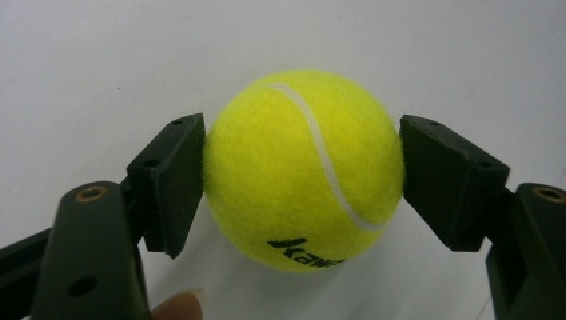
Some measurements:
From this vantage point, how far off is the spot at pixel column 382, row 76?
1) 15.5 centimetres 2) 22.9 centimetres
1) 15.5 centimetres
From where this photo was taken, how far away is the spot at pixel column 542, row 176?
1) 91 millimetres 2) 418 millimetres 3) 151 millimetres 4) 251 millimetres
3) 151 millimetres
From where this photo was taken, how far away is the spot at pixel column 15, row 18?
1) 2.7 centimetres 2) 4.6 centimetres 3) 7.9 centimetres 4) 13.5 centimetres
4) 13.5 centimetres
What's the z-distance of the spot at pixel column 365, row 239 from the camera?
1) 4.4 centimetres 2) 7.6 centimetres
2) 7.6 centimetres
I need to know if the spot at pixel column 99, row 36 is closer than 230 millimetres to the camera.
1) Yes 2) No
1) Yes
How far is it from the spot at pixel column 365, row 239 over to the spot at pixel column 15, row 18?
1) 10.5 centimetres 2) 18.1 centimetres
2) 18.1 centimetres
